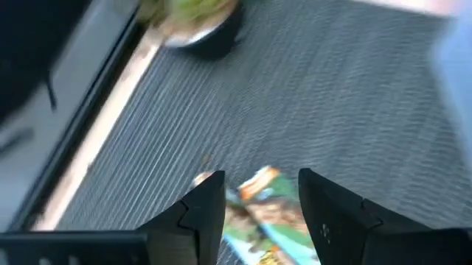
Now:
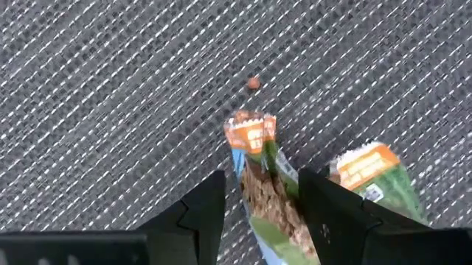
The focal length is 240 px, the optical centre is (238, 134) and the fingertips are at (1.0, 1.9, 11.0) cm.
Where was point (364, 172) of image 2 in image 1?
[262, 184]
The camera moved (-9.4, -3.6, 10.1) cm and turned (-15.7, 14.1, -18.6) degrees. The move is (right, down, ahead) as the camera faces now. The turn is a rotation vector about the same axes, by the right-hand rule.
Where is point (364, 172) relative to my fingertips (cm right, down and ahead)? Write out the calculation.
In image 1: (262, 184)
Lens distortion: small
Without the rotation = (262, 184) rotated by (15.7, -14.1, 18.6) degrees = (197, 114)
Shift in x = 197 - 364 = -167 px
Pixels from centre = 197 - 238 = -41 px
Depth = (focal length * move right - pixels from centre * move ahead) / shift = (240 * (-9.4) - (-41) * 10.1) / (-167) = (-2256 - (-414.1)) / (-167) = -1841.9 / (-167) = 11.0 cm
Right of the camera = (x - centre x) * depth / focal length = (364 - 238) * 11.0 / 240 = 5.8 cm
Down from the camera = (y - centre y) * depth / focal length = (172 - 134) * 11.0 / 240 = 1.7 cm
Offset = (right, down, depth) - fingertips = (5.8, 1.7, 11.0) - (1.0, 1.9, 11.0) = (4.8, -0.2, 0.0) cm
Would the fingertips close on that exact spot? maybe
